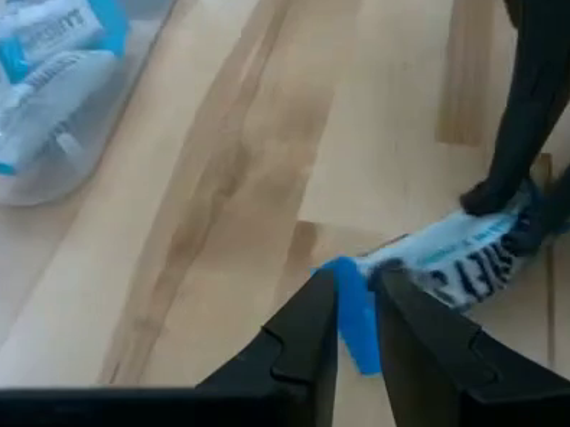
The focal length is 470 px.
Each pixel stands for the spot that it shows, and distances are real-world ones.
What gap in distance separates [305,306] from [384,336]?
2.1 cm

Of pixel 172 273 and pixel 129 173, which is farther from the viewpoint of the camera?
pixel 129 173

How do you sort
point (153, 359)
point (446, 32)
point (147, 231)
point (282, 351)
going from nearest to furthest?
point (282, 351) < point (153, 359) < point (147, 231) < point (446, 32)

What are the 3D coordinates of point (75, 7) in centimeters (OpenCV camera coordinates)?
(-9.9, -9.7, 22.5)

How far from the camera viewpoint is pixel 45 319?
16.6cm

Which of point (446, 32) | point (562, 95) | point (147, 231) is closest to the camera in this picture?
point (562, 95)

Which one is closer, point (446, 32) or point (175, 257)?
point (175, 257)

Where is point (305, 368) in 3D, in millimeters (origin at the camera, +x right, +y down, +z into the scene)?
(3, 21, 62)

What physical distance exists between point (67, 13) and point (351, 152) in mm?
152

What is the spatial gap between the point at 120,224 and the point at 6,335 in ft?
0.173

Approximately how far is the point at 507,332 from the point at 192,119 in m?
0.150

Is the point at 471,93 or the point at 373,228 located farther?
the point at 471,93

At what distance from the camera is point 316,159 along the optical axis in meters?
0.183

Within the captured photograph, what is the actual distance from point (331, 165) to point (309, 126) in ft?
0.075

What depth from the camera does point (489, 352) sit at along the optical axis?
0.214 ft

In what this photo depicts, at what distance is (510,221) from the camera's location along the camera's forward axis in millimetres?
129

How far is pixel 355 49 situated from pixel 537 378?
0.602 feet

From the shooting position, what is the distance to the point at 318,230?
6.55 inches

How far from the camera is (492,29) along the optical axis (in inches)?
8.10

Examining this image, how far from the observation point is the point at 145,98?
0.219m

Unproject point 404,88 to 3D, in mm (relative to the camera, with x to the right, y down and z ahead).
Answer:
(51, -53, 196)

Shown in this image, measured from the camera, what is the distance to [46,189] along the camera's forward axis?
0.192 meters

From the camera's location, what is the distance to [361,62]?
209mm
